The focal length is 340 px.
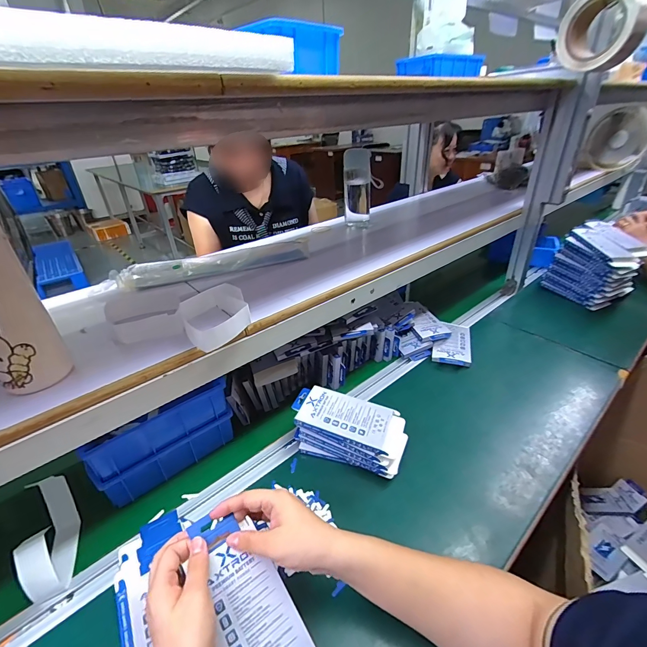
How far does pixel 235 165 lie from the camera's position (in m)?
0.943

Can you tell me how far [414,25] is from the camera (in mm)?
892

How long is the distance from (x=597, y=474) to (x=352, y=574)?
3.378 feet

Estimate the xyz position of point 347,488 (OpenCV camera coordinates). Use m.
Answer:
(0.036, 0.242, 0.501)

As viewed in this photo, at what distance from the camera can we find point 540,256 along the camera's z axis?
1082mm

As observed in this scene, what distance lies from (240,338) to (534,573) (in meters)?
0.799

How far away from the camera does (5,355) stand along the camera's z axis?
1.058 ft

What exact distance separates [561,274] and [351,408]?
758 mm

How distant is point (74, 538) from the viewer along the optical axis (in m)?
0.452

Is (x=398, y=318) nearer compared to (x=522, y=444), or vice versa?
(x=522, y=444)

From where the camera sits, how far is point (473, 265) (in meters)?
1.310

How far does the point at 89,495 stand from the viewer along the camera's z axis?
1.576ft

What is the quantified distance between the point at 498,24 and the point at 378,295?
4.389 feet

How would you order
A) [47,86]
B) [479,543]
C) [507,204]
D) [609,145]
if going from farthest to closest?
[609,145], [507,204], [479,543], [47,86]

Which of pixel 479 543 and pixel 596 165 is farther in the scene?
pixel 596 165

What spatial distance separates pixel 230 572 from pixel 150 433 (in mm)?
216

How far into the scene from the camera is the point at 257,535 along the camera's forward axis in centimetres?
34.7

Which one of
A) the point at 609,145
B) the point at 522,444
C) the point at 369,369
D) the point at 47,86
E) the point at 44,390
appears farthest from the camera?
the point at 609,145

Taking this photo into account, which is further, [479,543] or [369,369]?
[369,369]

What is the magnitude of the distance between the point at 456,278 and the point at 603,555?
978mm

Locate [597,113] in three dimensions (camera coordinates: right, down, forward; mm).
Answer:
(1019, -779, 1267)

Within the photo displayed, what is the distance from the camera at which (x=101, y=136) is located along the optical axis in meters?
0.276

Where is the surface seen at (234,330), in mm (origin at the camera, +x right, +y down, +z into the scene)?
(-110, 8, 420)
